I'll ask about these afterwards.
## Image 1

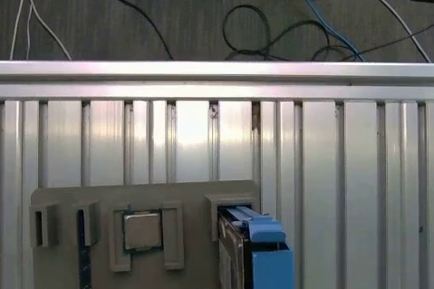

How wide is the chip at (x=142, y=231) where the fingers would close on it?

32 millimeters

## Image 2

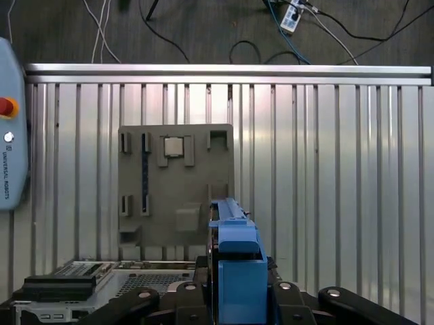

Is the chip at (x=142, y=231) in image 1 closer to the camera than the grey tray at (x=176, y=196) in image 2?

yes

